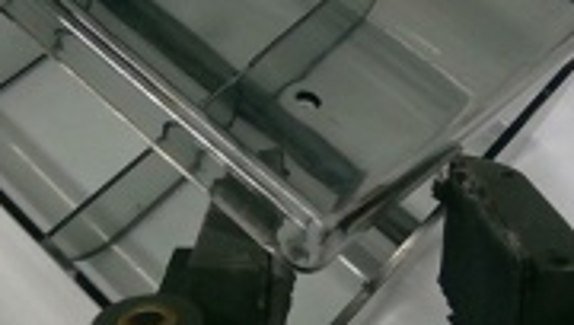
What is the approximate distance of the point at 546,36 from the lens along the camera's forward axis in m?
0.17

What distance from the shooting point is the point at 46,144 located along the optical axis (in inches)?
7.52

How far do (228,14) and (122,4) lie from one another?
0.102 feet

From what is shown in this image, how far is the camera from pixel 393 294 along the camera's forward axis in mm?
173

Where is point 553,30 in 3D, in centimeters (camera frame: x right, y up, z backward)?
(6.6, 3.3, -17.0)

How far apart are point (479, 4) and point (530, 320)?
129 millimetres

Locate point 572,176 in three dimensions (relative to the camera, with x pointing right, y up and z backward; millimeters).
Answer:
(80, -4, -191)

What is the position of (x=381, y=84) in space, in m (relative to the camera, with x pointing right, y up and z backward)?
(0.028, 0.023, -0.202)

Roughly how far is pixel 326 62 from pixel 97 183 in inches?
2.91

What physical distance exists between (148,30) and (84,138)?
0.120 ft

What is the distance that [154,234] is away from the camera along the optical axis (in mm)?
179

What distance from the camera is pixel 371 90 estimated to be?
0.20m

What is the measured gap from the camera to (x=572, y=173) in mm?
191

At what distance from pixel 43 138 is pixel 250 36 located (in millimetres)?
66

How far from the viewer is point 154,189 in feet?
0.61

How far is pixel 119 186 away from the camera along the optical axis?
18.5cm

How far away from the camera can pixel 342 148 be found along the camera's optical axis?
191 mm
